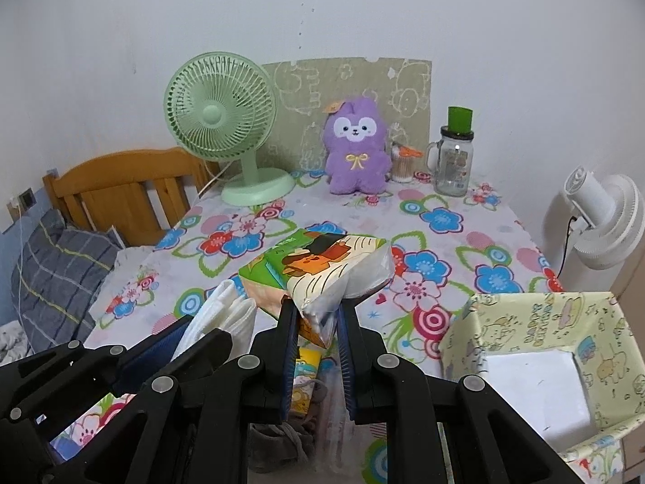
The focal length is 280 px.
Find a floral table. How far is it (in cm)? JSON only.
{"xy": [455, 217], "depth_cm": 48.2}
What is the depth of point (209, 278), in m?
0.400
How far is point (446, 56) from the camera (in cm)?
49.6
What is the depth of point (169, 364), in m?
0.089
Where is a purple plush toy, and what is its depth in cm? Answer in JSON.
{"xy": [356, 151], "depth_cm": 54.8}
